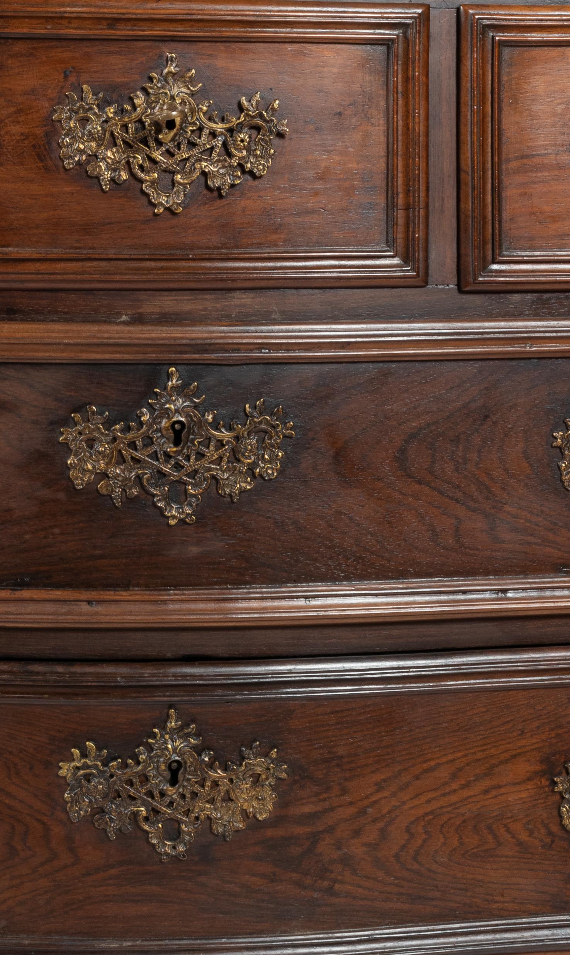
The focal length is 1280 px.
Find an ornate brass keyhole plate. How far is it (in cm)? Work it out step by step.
Position in the image: (176, 452)
Edges: (69, 457), (294, 434)
Size in pixels = √((294 - 69)² + (457 - 434)²) = 226 px
True size ≈ 14.0 cm
Depth = focal length · true size / size in pixels = 1280 · 14.0 / 226 = 79.3 cm
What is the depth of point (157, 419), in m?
0.788
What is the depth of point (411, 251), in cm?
78.5
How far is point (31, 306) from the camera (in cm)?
78.4
